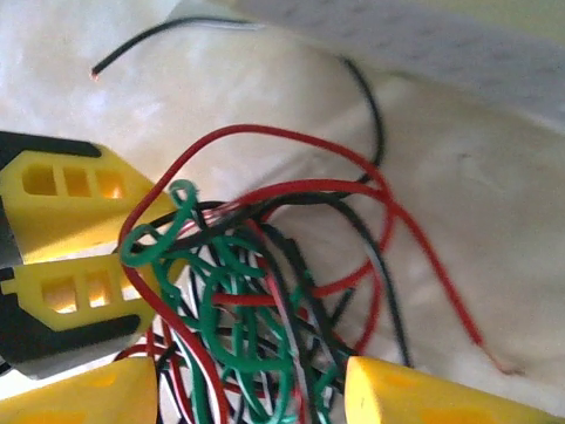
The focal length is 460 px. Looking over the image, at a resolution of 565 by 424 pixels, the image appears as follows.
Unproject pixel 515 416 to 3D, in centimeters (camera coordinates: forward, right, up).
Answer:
(7.0, 3.4, -3.0)

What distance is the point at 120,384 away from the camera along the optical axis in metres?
0.08

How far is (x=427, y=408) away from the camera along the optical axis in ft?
0.24

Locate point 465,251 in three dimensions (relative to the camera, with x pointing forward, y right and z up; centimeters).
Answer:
(15.7, 6.0, -1.3)

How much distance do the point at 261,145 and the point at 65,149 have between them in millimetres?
72

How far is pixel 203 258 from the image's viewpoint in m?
0.16

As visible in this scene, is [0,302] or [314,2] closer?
[314,2]

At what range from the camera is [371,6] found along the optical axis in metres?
0.08

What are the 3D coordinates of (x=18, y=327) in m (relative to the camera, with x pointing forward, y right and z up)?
(0.114, -0.068, -0.030)

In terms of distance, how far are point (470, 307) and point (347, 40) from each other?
110mm

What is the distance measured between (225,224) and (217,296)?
2.4 cm

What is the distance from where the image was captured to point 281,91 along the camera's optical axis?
17.5 cm

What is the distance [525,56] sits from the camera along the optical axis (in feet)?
0.24

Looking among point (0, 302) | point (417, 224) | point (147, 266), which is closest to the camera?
point (0, 302)

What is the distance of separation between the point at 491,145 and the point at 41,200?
0.465 feet

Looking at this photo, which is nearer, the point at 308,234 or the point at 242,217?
the point at 242,217

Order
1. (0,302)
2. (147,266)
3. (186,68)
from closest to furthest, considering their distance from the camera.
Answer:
(0,302), (147,266), (186,68)

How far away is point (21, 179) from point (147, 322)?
0.06 m

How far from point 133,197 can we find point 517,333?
5.28 inches

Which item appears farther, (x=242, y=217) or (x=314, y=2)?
(x=242, y=217)

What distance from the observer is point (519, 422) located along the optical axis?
0.07 meters

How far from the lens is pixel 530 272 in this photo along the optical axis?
0.15m

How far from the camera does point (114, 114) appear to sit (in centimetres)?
20.1
